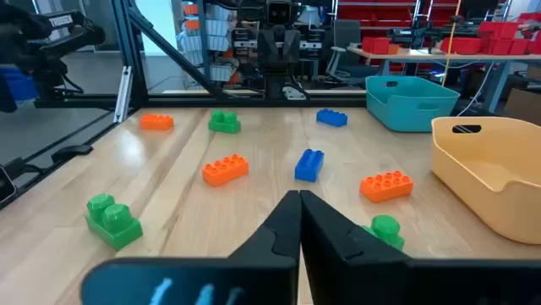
Query: If a zoomed-in crop is centered on the orange-red block at (390, 185) and I want it on the green block at (224, 123) instead, which way do I slide the crop, right or left?
Result: left
Query: Shove the green block at (224, 123) away from the blue studded plastic brick at (310, 162): does it go right or left in this picture?
Result: left
Query: Moving at the same steady speed straight from the camera, which could the gripper reach last, the green block at (224, 123) or the orange-red block at (390, 185)?
Result: the green block
Query: Once the picture is rotated 180 degrees, which would have the larger top-origin y pixel value, the orange-red block at (390, 185) or the green block at (224, 123)?
Result: the green block
